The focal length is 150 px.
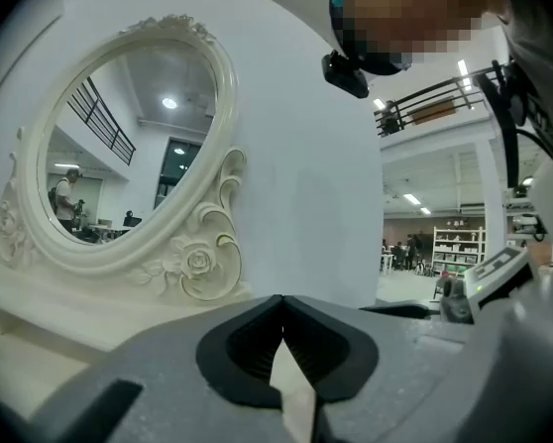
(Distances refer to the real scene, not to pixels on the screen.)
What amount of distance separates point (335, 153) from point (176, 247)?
0.552 m

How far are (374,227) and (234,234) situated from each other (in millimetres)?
635

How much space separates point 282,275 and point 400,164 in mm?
3815

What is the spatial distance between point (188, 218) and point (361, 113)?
2.987 ft

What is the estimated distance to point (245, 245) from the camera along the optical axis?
0.335 meters

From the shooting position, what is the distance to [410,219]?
14.451 feet

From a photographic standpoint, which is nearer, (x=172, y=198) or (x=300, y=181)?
(x=172, y=198)

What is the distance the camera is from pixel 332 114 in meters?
0.498

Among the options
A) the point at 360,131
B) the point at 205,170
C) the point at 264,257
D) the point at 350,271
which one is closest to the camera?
the point at 205,170

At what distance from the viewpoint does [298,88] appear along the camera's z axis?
0.418m

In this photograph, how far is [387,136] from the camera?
2.633 m

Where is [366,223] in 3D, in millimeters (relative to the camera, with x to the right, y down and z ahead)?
(386, 8, 585)

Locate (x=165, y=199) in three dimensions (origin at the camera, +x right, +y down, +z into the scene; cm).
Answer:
(-18.9, -3.7, 22.2)

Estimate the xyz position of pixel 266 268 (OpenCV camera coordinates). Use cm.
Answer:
(-2.6, 11.5, 35.7)

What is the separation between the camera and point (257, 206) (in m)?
0.352

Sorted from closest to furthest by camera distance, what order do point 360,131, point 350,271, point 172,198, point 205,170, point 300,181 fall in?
point 172,198
point 205,170
point 300,181
point 350,271
point 360,131

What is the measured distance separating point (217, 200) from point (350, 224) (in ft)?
1.525

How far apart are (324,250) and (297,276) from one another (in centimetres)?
12.4

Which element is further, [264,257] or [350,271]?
[350,271]

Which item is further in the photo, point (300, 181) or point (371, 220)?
point (371, 220)

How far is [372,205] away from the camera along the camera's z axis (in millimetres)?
616

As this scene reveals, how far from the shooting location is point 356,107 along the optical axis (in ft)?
1.987

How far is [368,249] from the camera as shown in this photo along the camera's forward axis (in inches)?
23.29
